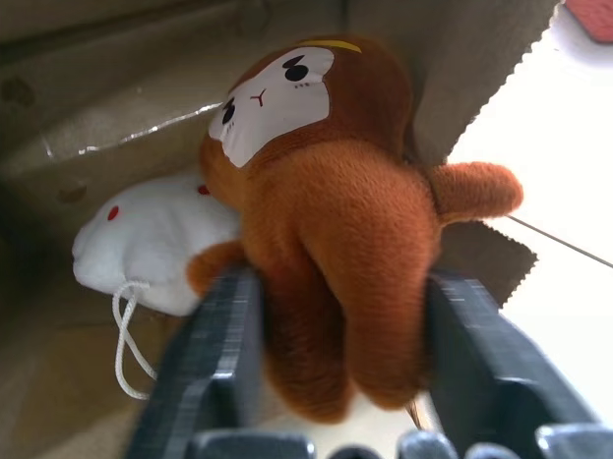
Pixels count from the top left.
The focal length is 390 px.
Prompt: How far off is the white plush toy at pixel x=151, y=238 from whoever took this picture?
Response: ~0.138m

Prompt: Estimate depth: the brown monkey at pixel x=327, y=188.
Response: ~0.085m

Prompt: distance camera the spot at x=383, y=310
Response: ~0.079m

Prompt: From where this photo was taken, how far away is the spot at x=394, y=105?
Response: ~0.100m

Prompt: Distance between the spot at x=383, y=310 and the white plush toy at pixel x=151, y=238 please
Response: ~0.093m

